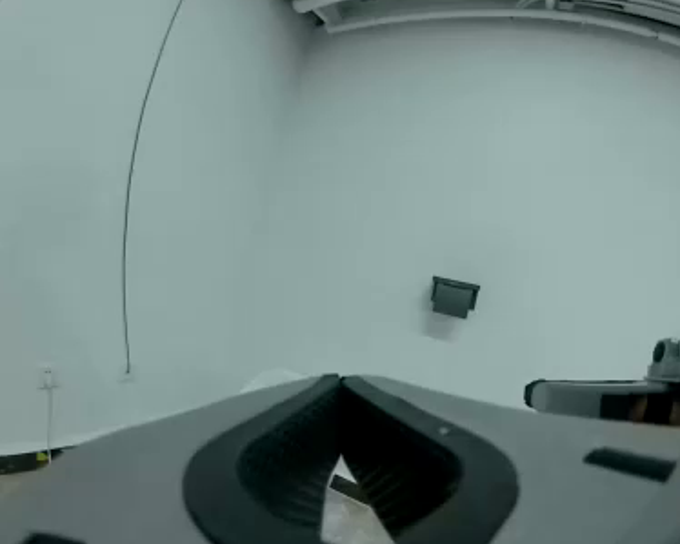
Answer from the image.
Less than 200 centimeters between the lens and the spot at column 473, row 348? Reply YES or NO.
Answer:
YES
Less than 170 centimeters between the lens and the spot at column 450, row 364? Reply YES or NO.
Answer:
YES
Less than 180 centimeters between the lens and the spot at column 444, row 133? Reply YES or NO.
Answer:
YES
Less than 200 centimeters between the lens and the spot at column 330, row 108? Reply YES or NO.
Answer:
YES
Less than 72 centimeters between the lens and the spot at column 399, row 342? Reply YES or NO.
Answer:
NO
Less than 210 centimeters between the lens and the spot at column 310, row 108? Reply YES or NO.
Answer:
YES
